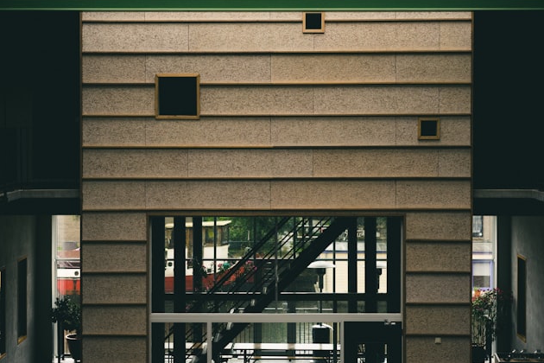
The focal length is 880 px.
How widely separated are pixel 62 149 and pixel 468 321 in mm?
7195

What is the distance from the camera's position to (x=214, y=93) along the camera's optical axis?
13.1 metres

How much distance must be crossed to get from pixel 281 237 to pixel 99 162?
2.98 m

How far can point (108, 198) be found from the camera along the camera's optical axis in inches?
523

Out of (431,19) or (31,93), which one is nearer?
(431,19)

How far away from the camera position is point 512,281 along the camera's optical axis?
18783mm

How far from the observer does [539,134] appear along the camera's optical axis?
1416 centimetres

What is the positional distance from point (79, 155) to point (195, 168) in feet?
6.67

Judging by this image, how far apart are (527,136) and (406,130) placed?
7.74ft

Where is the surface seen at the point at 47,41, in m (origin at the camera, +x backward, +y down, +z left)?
(-15.73, -2.53, 4.04)

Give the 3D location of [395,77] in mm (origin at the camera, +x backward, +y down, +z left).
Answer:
(-13037, -1555, -1840)

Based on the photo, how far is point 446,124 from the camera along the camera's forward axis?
13072 mm

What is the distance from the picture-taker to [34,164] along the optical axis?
14942 millimetres

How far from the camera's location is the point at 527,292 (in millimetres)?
17599

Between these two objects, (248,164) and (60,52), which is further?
(60,52)

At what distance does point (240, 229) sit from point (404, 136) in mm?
2856

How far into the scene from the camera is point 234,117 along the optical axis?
518 inches

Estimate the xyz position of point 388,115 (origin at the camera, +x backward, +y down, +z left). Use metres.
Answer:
(-13.06, -0.99, -1.74)

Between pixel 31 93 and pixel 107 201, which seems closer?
pixel 107 201

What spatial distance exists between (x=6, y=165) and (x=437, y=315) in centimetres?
692

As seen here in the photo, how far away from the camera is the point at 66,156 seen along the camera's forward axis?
14821mm
